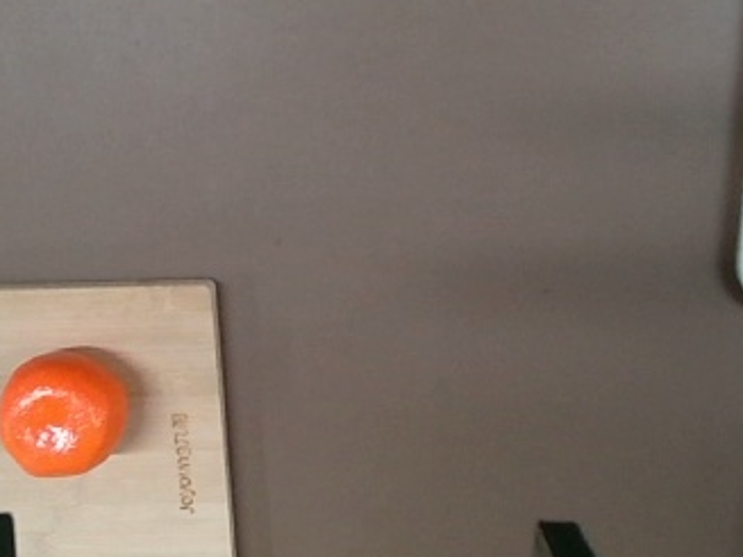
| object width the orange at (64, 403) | 3 in |
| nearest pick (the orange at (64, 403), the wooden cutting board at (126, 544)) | the orange |
